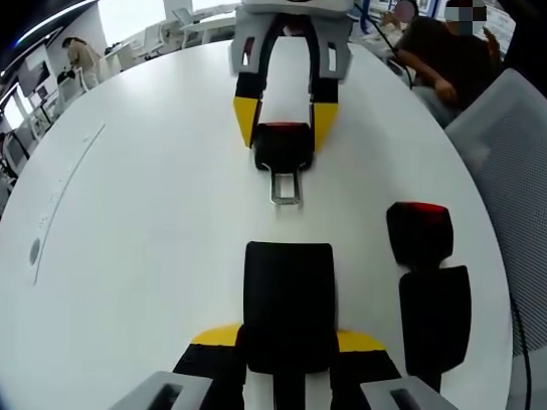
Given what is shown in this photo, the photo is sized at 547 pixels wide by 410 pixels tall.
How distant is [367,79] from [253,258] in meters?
0.367

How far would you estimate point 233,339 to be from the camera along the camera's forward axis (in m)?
0.082

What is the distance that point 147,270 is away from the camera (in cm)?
14.2

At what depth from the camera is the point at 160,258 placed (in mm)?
147

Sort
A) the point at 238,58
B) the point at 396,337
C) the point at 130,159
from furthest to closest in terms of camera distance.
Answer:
the point at 130,159
the point at 238,58
the point at 396,337

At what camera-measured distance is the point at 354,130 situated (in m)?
0.220

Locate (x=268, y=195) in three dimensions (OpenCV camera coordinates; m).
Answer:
(-0.004, -0.008, 0.173)

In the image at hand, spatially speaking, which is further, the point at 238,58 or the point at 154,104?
the point at 154,104

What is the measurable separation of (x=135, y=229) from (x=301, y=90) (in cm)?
26.6

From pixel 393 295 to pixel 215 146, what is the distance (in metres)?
0.210

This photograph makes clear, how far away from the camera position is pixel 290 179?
181mm

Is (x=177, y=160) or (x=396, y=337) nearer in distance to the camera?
(x=396, y=337)

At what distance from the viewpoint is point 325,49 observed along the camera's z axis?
14.0 cm

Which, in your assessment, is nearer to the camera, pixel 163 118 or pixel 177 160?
pixel 177 160

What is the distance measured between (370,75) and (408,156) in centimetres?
22.9

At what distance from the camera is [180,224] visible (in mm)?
162

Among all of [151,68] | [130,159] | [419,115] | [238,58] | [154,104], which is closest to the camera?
[238,58]

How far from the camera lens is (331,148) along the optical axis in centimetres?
20.3

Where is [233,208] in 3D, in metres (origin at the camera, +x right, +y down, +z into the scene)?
(-0.032, 0.003, 0.168)

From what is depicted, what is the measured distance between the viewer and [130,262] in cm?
14.6

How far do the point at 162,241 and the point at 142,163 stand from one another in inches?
4.33

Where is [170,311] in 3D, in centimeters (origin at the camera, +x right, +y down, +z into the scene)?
(-7.5, 7.3, 12.6)

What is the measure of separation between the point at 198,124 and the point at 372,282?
24.5 centimetres
